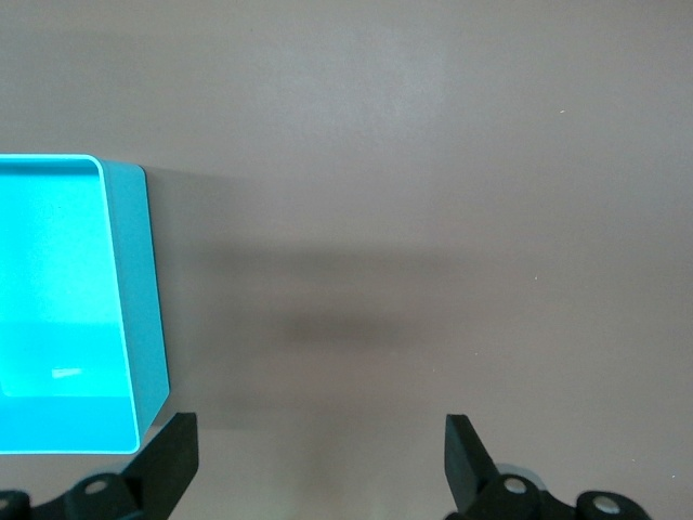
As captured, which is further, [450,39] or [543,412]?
[543,412]

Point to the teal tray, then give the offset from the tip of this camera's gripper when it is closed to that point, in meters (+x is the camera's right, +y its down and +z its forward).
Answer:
[147,324], offset (-0.225, 0.007, 0.322)

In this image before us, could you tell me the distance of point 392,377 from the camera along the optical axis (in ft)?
1.806

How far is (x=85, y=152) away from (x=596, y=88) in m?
0.582

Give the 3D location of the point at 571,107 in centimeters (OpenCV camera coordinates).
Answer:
(24.8, -17.5, 46.6)

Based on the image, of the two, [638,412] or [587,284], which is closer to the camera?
[587,284]

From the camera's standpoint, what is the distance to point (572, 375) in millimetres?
549

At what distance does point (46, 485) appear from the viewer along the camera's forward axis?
0.596 metres

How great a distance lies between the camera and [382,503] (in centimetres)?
60.2

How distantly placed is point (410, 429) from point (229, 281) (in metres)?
0.314

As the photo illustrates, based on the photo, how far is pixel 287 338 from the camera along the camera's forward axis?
21.16 inches

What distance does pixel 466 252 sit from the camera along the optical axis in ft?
1.667

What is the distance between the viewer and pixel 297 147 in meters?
0.478

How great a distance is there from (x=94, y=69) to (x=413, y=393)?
54.0 centimetres

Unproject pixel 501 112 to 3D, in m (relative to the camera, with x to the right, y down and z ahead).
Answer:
(0.170, -0.171, 0.467)

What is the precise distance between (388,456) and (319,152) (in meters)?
0.418

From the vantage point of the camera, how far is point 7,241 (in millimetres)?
505
